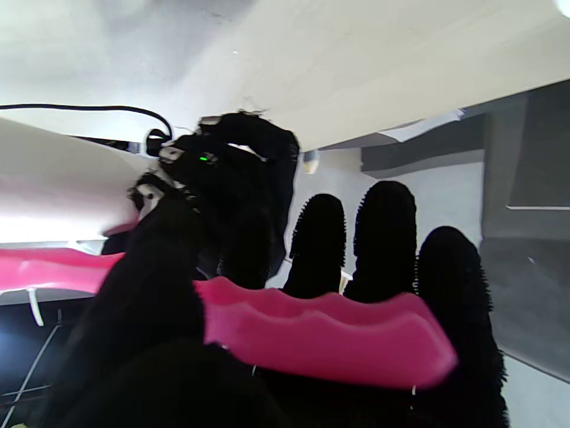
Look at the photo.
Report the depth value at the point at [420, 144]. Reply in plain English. From the lens, the point at [420, 144] is about 70.4 cm away.
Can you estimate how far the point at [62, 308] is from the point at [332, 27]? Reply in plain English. The actual distance between the point at [332, 27] and the point at [62, 308] is close to 606.7 cm.
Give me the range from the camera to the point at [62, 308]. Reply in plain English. The range from the camera to the point at [62, 308] is 495.8 cm.
